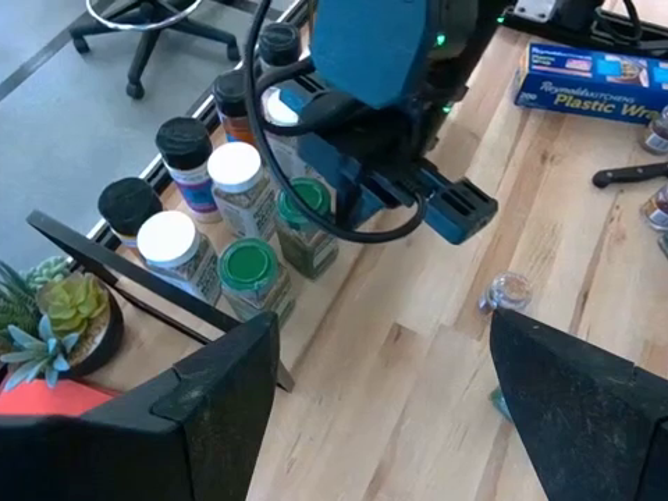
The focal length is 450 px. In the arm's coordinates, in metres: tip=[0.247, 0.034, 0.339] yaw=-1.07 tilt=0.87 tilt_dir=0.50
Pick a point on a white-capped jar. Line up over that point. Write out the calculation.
White-capped jar: at (177, 251)
Spot straight below the gripper: (353, 466)
Error right in the picture ≈ -0.133 m
Error up in the picture ≈ 0.136 m
Picture right, in the arm's axes = (cos(yaw), sin(yaw)) = (cos(-1.07), sin(-1.07)) = (0.480, -0.877)
Picture up, in the arm's axes = (-sin(yaw), cos(yaw)) = (0.877, 0.480)
Move = error right × picture right + error up × picture up = -0.133 × (0.480, -0.877) + 0.136 × (0.877, 0.480) = (0.055, 0.182) m
New position = tip + move = (0.247, 0.034) + (0.055, 0.182) = (0.302, 0.216) m
Distance to move = √(0.055² + 0.182²) = 0.190 m
Already lined up (within 0.02 m)? 0.190 ≥ 0.02, so no
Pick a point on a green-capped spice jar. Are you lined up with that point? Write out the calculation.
Green-capped spice jar: at (311, 245)
Spot straight below the gripper: (353, 466)
Error right in the picture ≈ -0.036 m
Error up in the picture ≈ 0.166 m
Picture right, in the arm's axes = (cos(yaw), sin(yaw)) = (cos(-1.07), sin(-1.07)) = (0.480, -0.877)
Picture up, in the arm's axes = (-sin(yaw), cos(yaw)) = (0.877, 0.480)
Move = error right × picture right + error up × picture up = -0.036 × (0.480, -0.877) + 0.166 × (0.877, 0.480) = (0.128, 0.111) m
New position = tip + move = (0.247, 0.034) + (0.128, 0.111) = (0.375, 0.145) m
Distance to move = √(0.128² + 0.111²) = 0.169 m
Lined up (within 0.02 m)? 0.169 ≥ 0.02, so no
